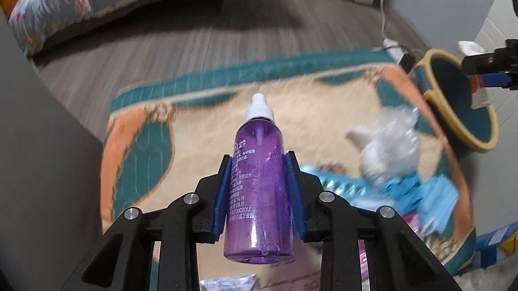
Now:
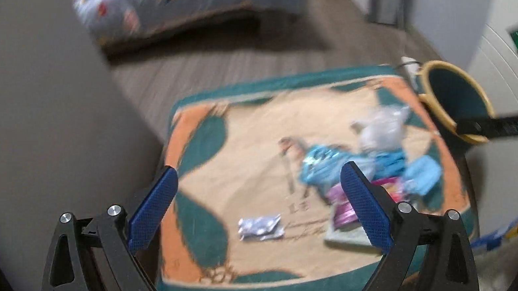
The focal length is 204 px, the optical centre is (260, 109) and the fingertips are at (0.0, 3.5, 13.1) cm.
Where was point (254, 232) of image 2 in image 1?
out of view
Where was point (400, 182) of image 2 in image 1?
[416, 220]
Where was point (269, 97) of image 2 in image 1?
[232, 92]
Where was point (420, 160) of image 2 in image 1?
[437, 184]
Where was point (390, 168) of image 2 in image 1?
[404, 201]
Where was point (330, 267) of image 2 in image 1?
out of view
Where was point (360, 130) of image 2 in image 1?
[360, 144]
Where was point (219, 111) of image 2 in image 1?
[161, 114]
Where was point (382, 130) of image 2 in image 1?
[394, 147]
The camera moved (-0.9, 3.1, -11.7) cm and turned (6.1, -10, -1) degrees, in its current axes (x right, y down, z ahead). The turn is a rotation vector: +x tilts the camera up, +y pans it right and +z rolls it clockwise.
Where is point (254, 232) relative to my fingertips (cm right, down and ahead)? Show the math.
Same point in image 1: out of view, so can't triangulate
Depth by eye ~ 23.4 cm
Right of the camera ~ -0.8 cm
Down from the camera ~ 16.2 cm
From the fingertips = (right, down, depth) - fingertips = (-0.8, 16.2, 23.4) - (0.0, 3.5, 13.1) = (-0.8, 12.7, 10.3) cm
If I closed now, would that point be between the fingertips? no
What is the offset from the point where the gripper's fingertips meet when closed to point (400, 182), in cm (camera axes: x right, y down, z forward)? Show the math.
Same point in image 1: (416, 220)
Lens distortion: too large to triangulate
Depth by eye ~ 21.6 cm
Right of the camera ~ 19.0 cm
Down from the camera ~ 10.0 cm
From the fingertips = (right, down, depth) - fingertips = (19.0, 10.0, 21.6) - (0.0, 3.5, 13.1) = (19.0, 6.5, 8.5) cm
If I closed now, would that point be between the fingertips? no
